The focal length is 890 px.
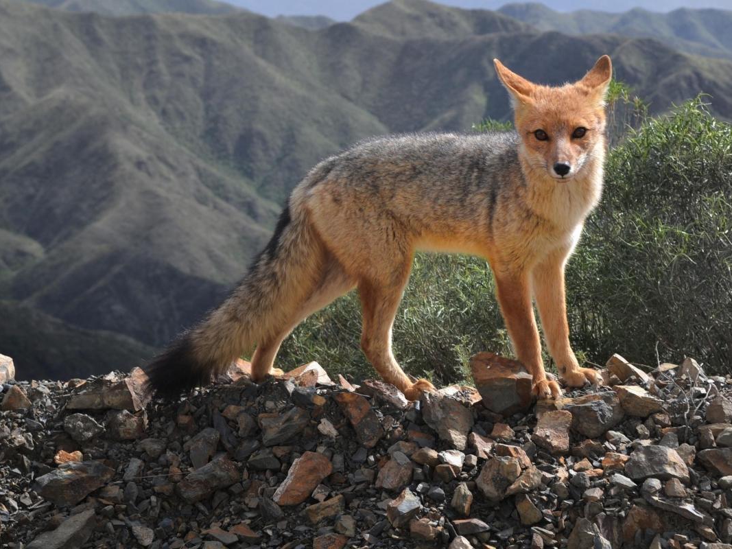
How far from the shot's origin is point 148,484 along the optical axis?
20.0 feet

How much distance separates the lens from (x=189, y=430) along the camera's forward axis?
6.50 metres

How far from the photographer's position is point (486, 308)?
35.7 ft

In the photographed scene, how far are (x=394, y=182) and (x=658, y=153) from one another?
4245 millimetres

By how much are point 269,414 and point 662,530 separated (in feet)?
8.95

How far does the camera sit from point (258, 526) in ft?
18.7

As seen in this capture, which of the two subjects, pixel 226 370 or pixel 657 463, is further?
pixel 226 370

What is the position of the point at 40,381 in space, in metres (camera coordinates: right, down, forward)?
(-2.77, 0.91, 7.47)

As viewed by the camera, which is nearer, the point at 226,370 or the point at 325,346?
the point at 226,370

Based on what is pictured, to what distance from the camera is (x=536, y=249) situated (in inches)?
253

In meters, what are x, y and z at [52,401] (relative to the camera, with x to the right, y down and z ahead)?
(-2.45, 0.99, 6.87)

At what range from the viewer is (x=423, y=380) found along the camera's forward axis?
682 centimetres

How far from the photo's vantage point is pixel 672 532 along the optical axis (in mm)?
5245

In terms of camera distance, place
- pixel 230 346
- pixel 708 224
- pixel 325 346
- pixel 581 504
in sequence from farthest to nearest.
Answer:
pixel 325 346 → pixel 708 224 → pixel 230 346 → pixel 581 504

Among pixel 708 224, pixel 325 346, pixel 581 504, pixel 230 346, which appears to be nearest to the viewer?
pixel 581 504

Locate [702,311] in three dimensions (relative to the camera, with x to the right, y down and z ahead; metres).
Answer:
(3.31, 0.36, 8.89)

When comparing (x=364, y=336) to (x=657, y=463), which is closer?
(x=657, y=463)

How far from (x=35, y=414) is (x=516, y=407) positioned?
358 centimetres

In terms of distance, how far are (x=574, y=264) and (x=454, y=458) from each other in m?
5.05

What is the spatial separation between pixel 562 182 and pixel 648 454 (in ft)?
6.55

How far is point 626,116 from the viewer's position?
11.4m

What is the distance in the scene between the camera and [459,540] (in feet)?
17.0

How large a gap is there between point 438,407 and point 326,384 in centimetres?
111
